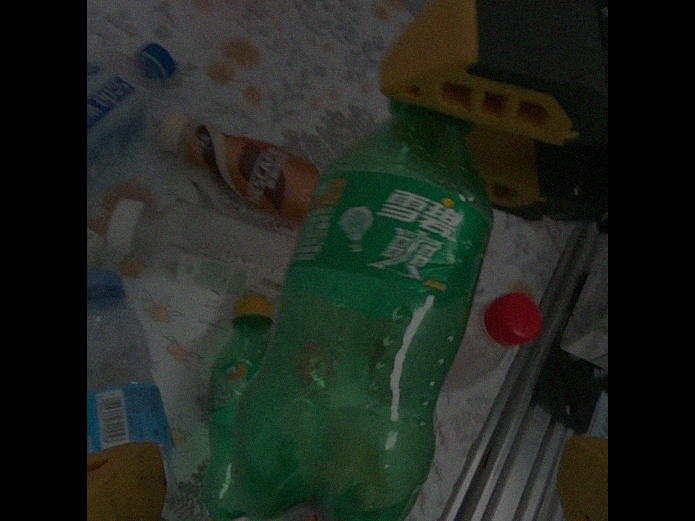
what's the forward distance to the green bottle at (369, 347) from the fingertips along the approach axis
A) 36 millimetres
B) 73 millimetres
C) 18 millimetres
A
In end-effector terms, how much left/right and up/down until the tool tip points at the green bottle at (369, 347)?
Right: 2 millimetres, up: 4 millimetres.
